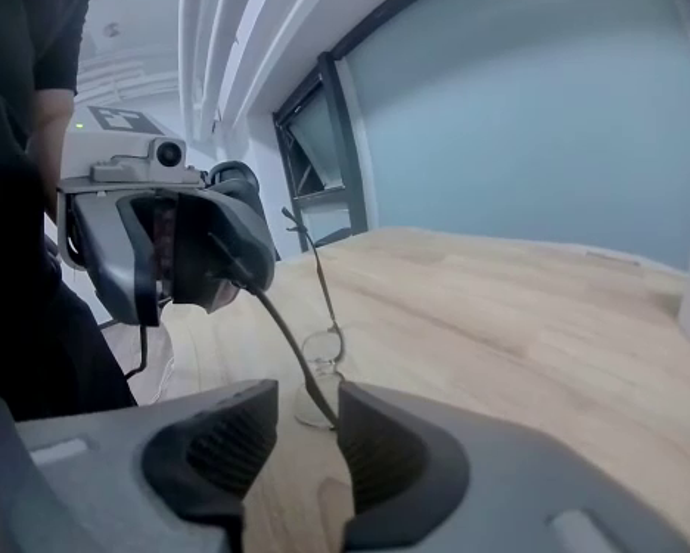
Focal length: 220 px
- I need the depth offset of pixel (378, 277) relative to pixel (450, 362), please. Use centimetres.
- 21.7 centimeters
- I need the depth offset of pixel (420, 233) relative to pixel (370, 316), please. Use centimetres.
- 38.5 centimeters
- I need the depth offset of pixel (297, 251) relative to the lenses located at (320, 344), please. Use centimetres.
- 198.9 centimeters
- I need the depth offset of pixel (432, 254) relative to pixel (466, 335), please. Use centimetres.
- 25.9 centimeters
